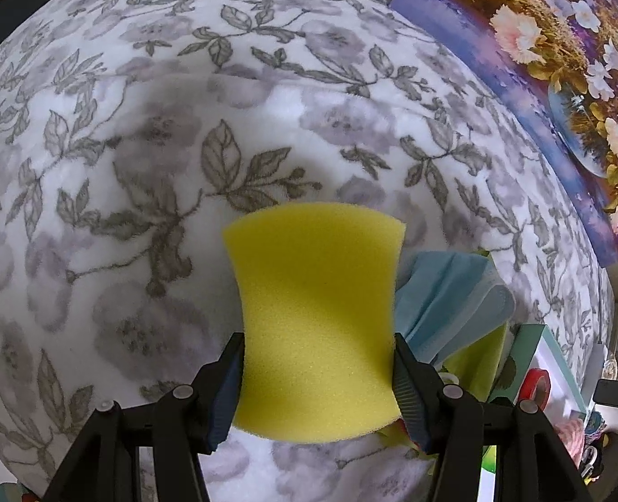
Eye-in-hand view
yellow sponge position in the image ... (x=318, y=319)
